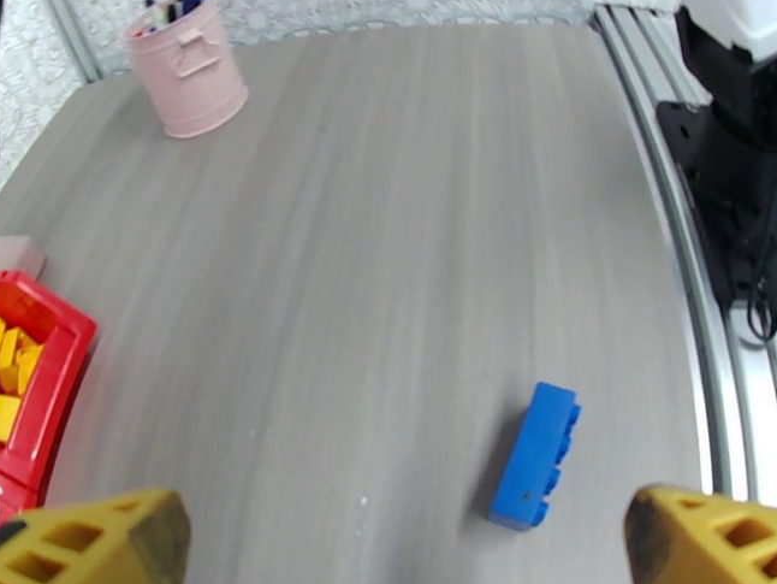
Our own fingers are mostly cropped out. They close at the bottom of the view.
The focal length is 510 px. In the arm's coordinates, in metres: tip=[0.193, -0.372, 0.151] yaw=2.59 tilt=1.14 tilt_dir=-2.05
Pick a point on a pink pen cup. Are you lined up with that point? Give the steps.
Pink pen cup: at (187, 64)
Where the gripper would land, going straight down: (446, 576)
Offset right in the image ≈ -0.190 m
Offset up in the image ≈ 0.359 m
Image right, in the arm's axes = (cos(yaw), sin(yaw)) = (cos(2.59), sin(2.59)) = (-0.852, 0.524)
Image up, in the arm's axes = (-sin(yaw), cos(yaw)) = (-0.524, -0.852)
Move = offset right * image right + offset up * image up = -0.190 * (-0.852, 0.524) + 0.359 * (-0.524, -0.852) = (-0.026, -0.405) m
Target = tip + move = (0.193, -0.372) + (-0.026, -0.405) = (0.167, -0.777) m
Distance to move = sqrt((-0.026)^2 + (-0.405)^2) = 0.406 m
Lined up (within 0.02 m)? 0.406 >= 0.02, so no
